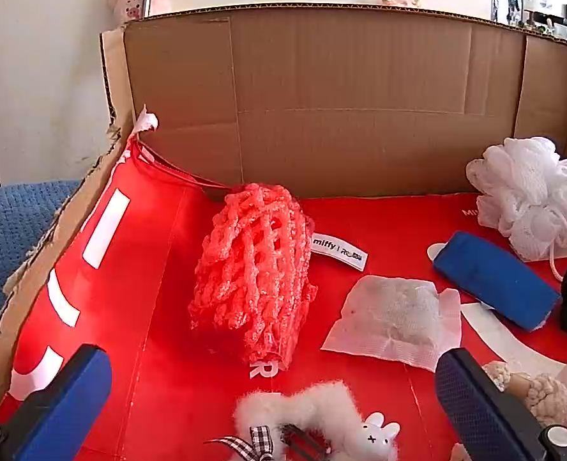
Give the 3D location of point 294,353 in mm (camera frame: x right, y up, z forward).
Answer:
(5, -54, 168)

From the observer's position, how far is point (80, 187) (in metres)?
0.162

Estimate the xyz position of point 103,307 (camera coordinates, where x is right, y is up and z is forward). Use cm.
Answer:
(-7.8, -3.3, 15.5)

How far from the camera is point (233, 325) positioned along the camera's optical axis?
0.456 feet

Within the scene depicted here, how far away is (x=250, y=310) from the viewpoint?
0.464 feet

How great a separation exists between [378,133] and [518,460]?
0.758ft

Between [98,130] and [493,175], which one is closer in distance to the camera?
[493,175]

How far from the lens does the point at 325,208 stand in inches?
10.68

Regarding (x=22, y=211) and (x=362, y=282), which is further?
(x=22, y=211)

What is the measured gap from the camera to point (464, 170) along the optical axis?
0.279 m

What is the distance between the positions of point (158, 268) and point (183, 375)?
2.36 inches

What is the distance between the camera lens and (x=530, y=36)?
222 mm

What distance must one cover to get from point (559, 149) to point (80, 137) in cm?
127.7

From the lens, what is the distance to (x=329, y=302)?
196 mm

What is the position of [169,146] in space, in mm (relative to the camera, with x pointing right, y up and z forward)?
(-76, 57, 254)

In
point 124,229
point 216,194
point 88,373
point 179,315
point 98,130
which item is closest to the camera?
point 88,373

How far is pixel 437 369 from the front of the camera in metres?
0.104

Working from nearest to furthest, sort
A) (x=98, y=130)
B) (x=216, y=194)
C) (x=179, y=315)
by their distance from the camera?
1. (x=179, y=315)
2. (x=216, y=194)
3. (x=98, y=130)

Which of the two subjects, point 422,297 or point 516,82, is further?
point 516,82

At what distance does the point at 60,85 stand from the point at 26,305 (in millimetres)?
1216

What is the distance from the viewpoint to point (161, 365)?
0.490 ft

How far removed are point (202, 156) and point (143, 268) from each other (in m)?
0.103

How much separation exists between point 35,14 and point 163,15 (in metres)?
1.104
